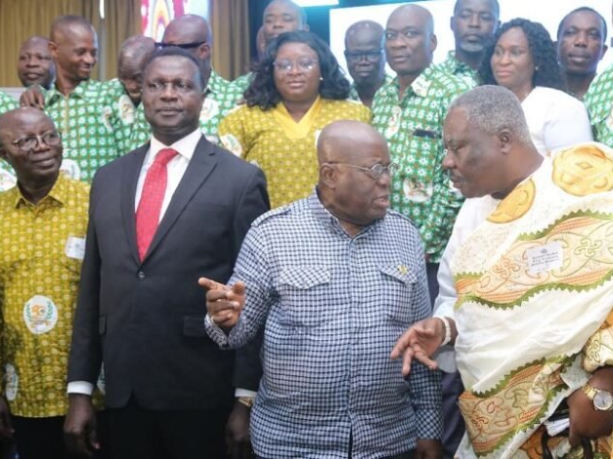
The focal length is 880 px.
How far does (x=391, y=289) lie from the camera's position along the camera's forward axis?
2.73 m

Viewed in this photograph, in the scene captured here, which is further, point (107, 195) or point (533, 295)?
point (107, 195)

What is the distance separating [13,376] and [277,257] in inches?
51.4

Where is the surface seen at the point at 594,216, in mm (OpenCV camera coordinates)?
(773, -35, 2325)

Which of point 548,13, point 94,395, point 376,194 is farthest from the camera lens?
point 548,13

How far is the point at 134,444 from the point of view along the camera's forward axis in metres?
3.02

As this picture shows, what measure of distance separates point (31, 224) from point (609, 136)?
237 centimetres

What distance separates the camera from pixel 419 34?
4299 millimetres

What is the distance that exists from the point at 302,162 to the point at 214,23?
250 inches

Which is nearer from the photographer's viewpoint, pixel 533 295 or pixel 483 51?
pixel 533 295

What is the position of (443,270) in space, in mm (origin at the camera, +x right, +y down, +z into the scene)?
(458, 136, 2918)

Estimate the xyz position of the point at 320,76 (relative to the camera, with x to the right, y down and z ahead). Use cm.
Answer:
(6, -71, 404)

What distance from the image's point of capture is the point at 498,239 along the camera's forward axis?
247cm

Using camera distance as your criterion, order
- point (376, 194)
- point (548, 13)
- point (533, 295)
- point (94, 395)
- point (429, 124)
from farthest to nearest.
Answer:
point (548, 13) → point (429, 124) → point (94, 395) → point (376, 194) → point (533, 295)

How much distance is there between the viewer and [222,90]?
4.60 m

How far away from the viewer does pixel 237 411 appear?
2951 mm

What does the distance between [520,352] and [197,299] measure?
46.4 inches

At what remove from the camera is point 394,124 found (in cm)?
411

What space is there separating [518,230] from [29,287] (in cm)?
189

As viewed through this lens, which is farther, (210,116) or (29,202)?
(210,116)

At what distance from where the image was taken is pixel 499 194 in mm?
2630

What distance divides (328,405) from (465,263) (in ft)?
1.96

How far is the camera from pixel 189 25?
4.77 metres
